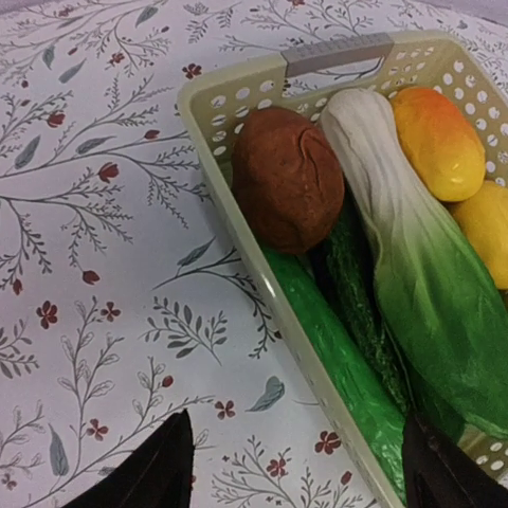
The orange-yellow pepper at 438,143 won't move. To reach it, does the bok choy at 428,287 go up or down in the image?
Answer:
up
Which lateral side of the fingertips, as seen in the photo, is the bok choy at 428,287 on?
Answer:
right
Would a rightward motion of the gripper carry it toward the orange-yellow pepper at 438,143? Return a boolean.
Answer:
true
